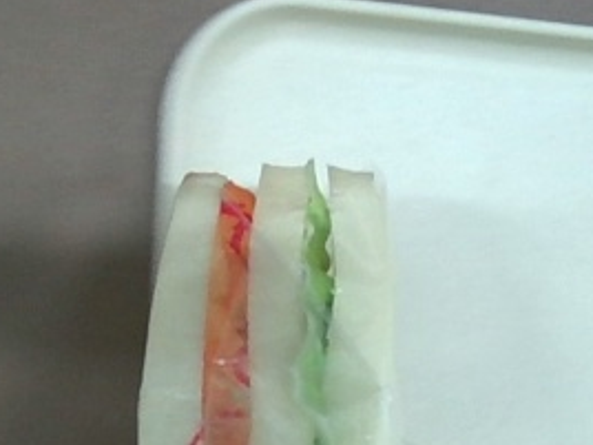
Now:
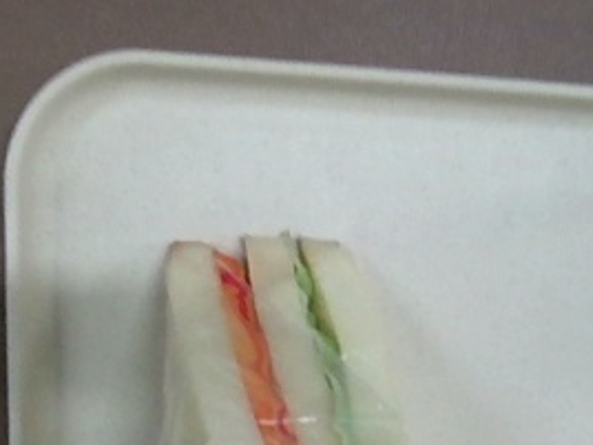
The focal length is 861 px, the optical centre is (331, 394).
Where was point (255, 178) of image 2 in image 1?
[393, 120]
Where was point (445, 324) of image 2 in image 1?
[563, 268]
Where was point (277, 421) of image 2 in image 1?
moved
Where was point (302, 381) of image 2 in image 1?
moved
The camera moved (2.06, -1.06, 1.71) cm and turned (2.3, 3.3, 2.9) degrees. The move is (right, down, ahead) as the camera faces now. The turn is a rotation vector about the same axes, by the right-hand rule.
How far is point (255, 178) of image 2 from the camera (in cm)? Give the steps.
Same point in image 1: (393, 120)
Lens distortion: small
Corrected for the turn = (393, 120) rotated by (-2.3, -3.3, -2.9) degrees = (330, 157)
Shift in x = 330 - 255 = 75 px
Pixels from centre = 330 - 331 = -1 px
Depth = (focal length * move right - pixels from centre * move ahead) / shift = (861 * 2.06 - (-1) * 1.71) / 75 = (1773.66 - (-1.71)) / 75 = 1775.37 / 75 = 23.7 cm
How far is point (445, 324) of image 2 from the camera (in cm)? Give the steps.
Same point in image 1: (563, 268)
Lens distortion: small
Corrected for the turn = (563, 268) rotated by (-2.3, -3.3, -2.9) degrees = (504, 294)
Shift in x = 504 - 445 = 59 px
Pixels from centre = 504 - 331 = 173 px
Depth = (focal length * move right - pixels from centre * move ahead) / shift = (861 * 2.06 - 173 * 1.71) / 59 = (1773.66 - 295.83) / 59 = 1477.83 / 59 = 25.0 cm
